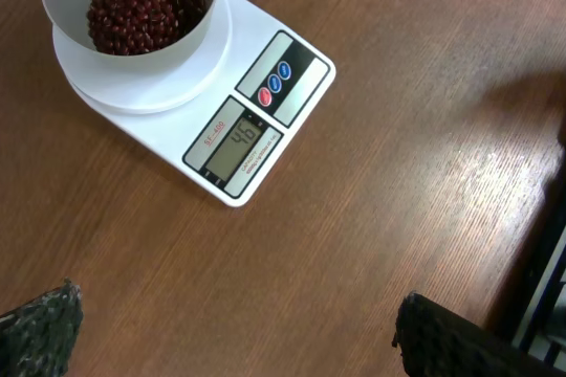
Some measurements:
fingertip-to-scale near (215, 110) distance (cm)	20.9
